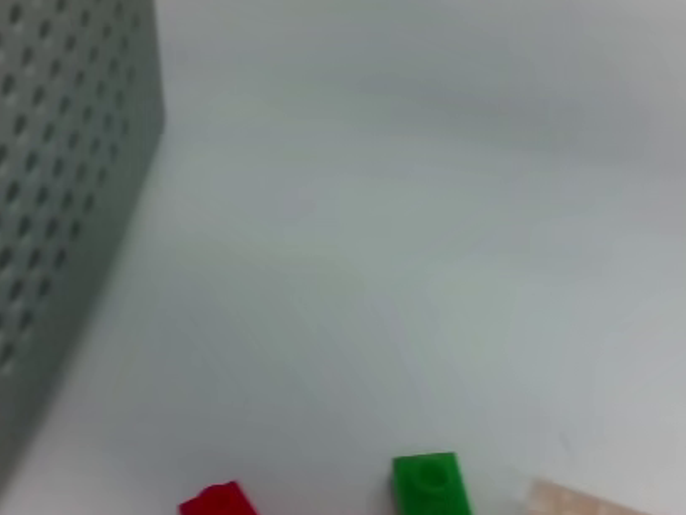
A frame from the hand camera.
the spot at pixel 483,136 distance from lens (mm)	332
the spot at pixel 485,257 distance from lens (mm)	296
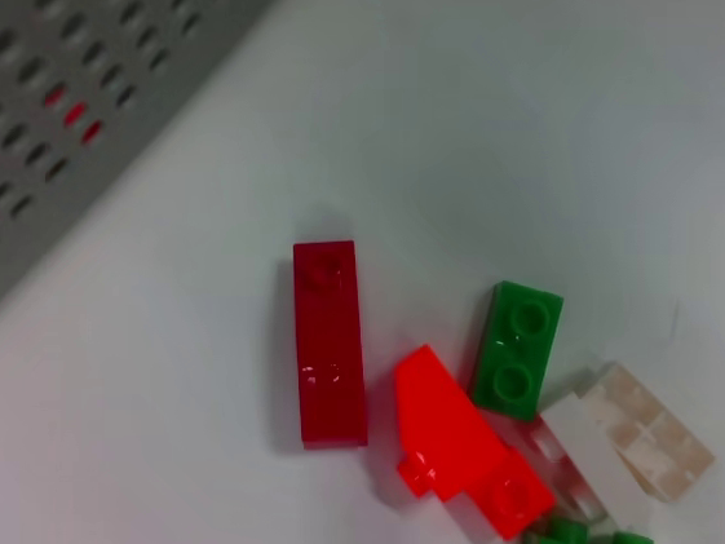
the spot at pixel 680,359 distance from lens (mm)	194
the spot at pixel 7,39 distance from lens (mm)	122
